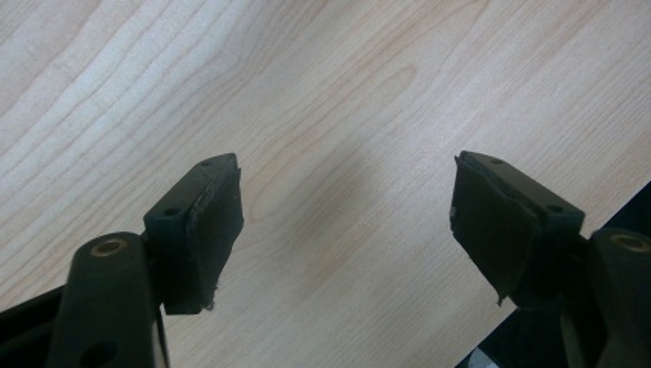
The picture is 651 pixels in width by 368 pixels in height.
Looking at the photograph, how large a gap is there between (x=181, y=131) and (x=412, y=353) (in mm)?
160

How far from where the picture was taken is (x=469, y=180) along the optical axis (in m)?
0.096

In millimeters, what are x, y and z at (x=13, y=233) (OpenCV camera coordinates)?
(-145, 23, 154)

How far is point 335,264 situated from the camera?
0.165 metres

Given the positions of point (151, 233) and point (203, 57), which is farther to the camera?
point (203, 57)

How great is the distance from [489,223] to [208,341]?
0.478 ft

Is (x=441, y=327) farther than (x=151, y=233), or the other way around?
(x=441, y=327)

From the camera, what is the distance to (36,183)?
0.152m

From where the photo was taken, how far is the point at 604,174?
16.7cm

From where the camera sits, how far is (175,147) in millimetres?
153

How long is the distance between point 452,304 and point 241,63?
157mm

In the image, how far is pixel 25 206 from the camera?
0.152m

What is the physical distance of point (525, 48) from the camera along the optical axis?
15.8 cm

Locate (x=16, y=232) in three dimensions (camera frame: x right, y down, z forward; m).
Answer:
(-0.144, 0.022, 0.154)

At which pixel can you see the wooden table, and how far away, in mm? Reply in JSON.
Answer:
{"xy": [323, 115], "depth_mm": 156}

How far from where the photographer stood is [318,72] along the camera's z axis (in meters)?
0.153

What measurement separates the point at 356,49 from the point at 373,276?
0.359 ft
